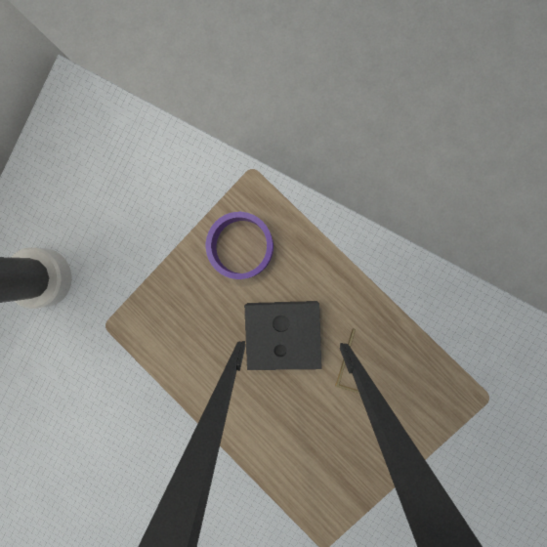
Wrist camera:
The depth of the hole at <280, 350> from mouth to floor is 0.9 cm.
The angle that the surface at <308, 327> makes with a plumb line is 90 deg.
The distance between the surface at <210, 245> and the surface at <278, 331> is 14.9 cm.
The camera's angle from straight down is 4 deg.
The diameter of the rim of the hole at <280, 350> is 1.7 cm.
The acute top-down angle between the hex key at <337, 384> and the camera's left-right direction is 74 deg.
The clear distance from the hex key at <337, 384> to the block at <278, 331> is 3.0 cm.
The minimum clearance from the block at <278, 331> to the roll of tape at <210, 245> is 3.6 cm.
